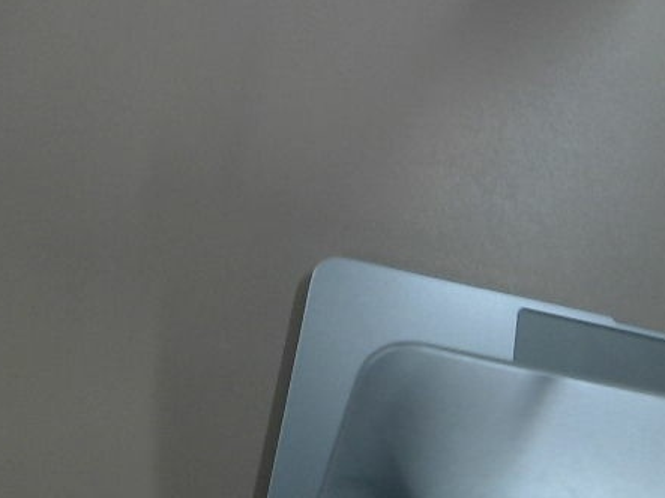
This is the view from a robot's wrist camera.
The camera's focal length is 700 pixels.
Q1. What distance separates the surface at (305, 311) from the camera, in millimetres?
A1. ~271 mm

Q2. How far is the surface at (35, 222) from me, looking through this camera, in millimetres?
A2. ~269 mm

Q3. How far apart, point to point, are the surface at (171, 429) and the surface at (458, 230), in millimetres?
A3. ~140 mm

